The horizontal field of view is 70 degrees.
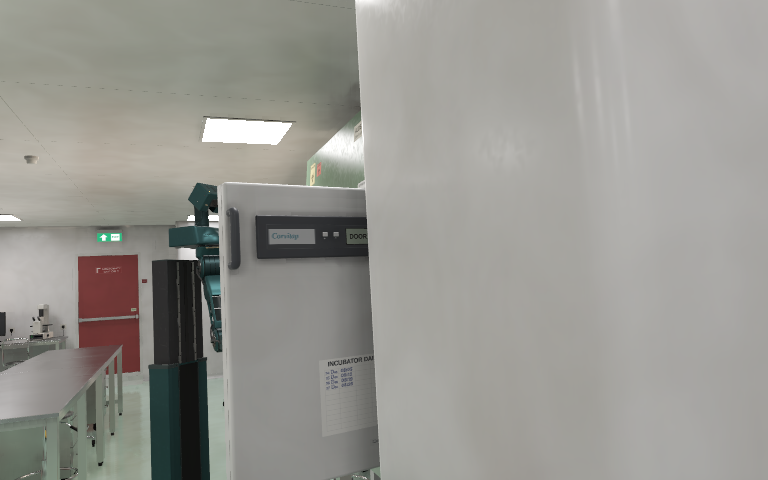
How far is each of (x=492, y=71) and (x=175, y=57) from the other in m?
2.261

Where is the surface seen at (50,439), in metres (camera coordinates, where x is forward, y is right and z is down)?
(2.662, -1.623, 0.971)

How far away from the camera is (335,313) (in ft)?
5.189

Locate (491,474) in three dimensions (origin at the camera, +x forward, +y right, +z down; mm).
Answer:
(904, 178, 387)

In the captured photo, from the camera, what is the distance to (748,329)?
0.699 meters

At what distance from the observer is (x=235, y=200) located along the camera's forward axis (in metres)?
1.460

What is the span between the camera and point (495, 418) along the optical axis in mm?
889

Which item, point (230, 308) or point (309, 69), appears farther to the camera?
point (309, 69)

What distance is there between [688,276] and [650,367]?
0.124m

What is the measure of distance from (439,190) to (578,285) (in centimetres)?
40.9

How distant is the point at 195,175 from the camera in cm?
539.2

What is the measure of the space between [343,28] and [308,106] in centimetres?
109.0

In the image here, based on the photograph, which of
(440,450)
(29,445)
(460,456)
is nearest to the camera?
(460,456)

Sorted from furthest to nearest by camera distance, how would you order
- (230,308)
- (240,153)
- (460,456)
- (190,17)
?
(240,153)
(190,17)
(230,308)
(460,456)

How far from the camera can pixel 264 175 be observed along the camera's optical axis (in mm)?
5574

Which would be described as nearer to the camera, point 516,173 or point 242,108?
point 516,173

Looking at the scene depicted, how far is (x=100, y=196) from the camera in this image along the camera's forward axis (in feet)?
20.398

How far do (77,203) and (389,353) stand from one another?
21.263 feet

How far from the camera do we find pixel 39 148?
414.2 cm

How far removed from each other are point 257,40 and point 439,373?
2.027 meters

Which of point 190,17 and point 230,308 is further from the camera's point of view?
point 190,17

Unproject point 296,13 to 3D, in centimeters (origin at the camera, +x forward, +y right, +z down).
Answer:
(232.2, -37.1, -96.1)

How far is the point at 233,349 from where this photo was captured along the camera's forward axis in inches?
55.90
